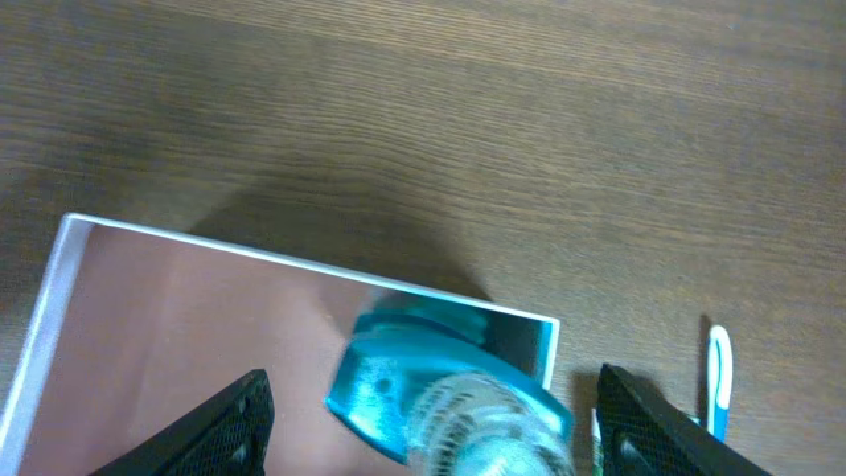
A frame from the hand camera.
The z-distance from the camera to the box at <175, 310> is 9.7 inches.
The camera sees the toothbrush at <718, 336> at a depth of 10.6 inches.
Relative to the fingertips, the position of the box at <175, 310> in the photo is higher.
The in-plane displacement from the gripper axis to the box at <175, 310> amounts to 5.6 inches to the left and 2.8 inches down.
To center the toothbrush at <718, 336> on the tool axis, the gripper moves 7.5 inches to the right and 3.9 inches down.
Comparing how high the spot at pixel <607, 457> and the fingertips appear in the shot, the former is lower.
